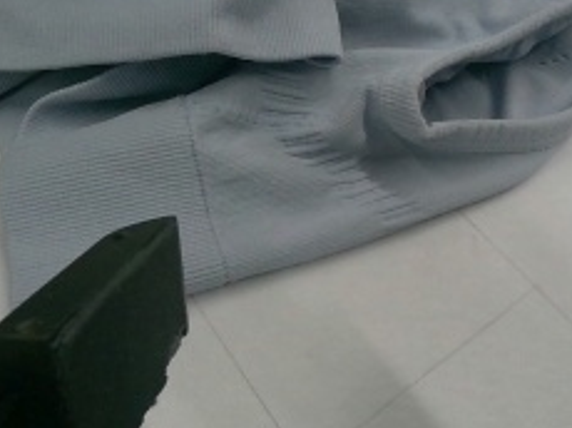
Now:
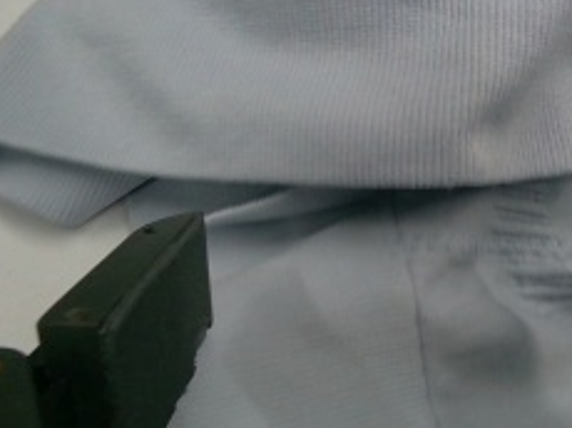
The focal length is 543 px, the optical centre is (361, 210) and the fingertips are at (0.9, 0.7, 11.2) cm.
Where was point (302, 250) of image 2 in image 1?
[117, 119]
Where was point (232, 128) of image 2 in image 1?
[60, 29]
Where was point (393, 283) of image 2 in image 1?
[176, 130]
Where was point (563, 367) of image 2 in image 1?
[313, 197]
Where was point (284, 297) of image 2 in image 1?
[100, 147]
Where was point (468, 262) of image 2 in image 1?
[239, 123]
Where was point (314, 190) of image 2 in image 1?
[123, 73]
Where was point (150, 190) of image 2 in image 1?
[10, 100]
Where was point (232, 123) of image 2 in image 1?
[60, 25]
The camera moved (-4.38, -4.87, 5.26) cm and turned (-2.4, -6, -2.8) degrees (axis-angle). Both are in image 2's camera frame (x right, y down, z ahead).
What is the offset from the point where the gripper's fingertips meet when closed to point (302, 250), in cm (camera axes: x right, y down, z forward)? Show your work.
Match in image 1: (117, 119)
Lens distortion: small
With the camera's turn undone = (117, 119) rotated by (2.4, 6, 2.8) degrees = (186, 89)
Parallax in y = 89 - 250 = -161 px
Pixels from centre = 89 - 210 = -121 px
Depth = (focal length × move down - pixels from centre × move ahead) / parallax = (543 × (-4.87) - (-121) × 5.26) / (-161) = (-2644.41 - (-636.46)) / (-161) = -2007.95 / (-161) = 12.5 cm
Right of the camera = (x - centre x) × depth / focal length = (302 - 361) × 12.5 / 543 = -1.4 cm
Down from the camera = (y - centre y) × depth / focal length = (250 - 210) × 12.5 / 543 = 0.9 cm
Offset = (right, down, depth) - fingertips = (-1.4, 0.9, 12.5) - (0.9, 0.7, 11.2) = (-2.3, 0.2, 1.3) cm
Is that point where the fingertips would close? maybe
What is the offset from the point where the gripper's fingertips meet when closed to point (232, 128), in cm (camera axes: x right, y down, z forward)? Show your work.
Match in image 1: (60, 29)
Lens distortion: small
With the camera's turn undone = (60, 29) rotated by (2.4, 6, 2.8) degrees = (136, 0)
Parallax in y = 0 - 128 = -128 px
Pixels from centre = 0 - 210 = -210 px
Depth = (focal length × move down - pixels from centre × move ahead) / parallax = (543 × (-4.87) - (-210) × 5.26) / (-128) = (-2644.41 - (-1104.6)) / (-128) = -1539.81 / (-128) = 12.0 cm
Right of the camera = (x - centre x) × depth / focal length = (232 - 361) × 12.0 / 543 = -2.9 cm
Down from the camera = (y - centre y) × depth / focal length = (128 - 210) × 12.0 / 543 = -1.8 cm
Offset = (right, down, depth) - fingertips = (-2.9, -1.8, 12.0) - (0.9, 0.7, 11.2) = (-3.8, -2.5, 0.8) cm
Is that point where the fingertips would close? no
